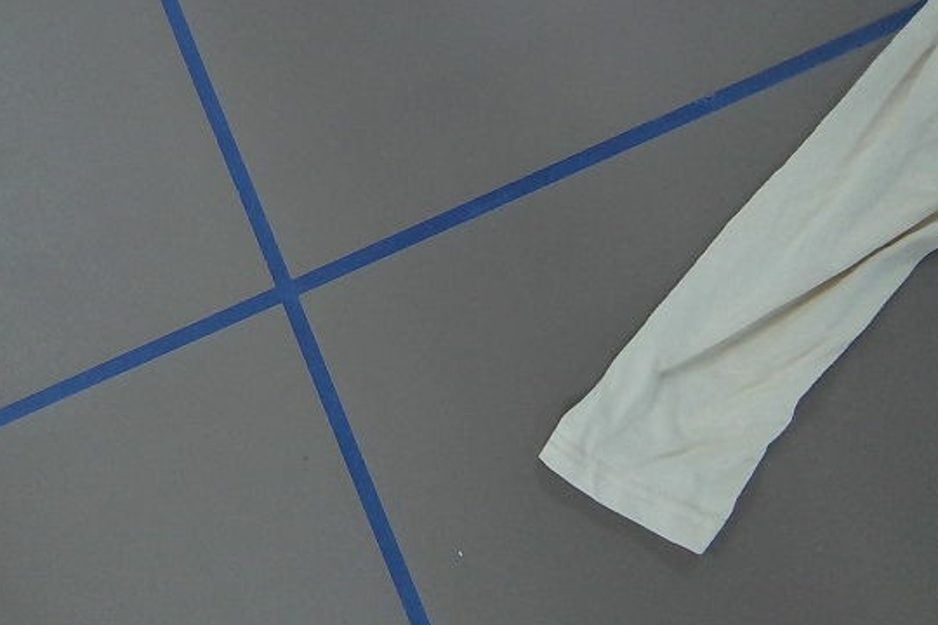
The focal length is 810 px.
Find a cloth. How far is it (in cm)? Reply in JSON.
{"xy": [673, 431], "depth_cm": 43.1}
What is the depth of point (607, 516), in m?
0.43
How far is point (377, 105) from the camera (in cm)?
47.7
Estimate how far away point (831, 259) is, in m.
0.43
